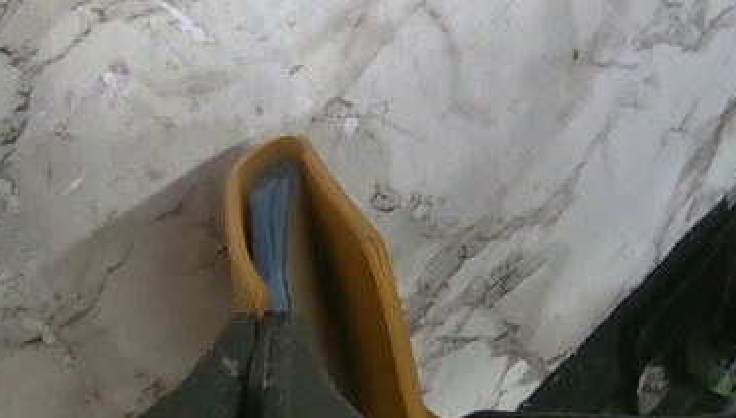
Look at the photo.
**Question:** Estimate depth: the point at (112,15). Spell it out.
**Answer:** eighteen centimetres

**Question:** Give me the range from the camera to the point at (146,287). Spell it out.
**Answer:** twenty-one centimetres

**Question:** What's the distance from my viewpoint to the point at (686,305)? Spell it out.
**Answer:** forty-three centimetres

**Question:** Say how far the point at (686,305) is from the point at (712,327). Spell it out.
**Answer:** four centimetres

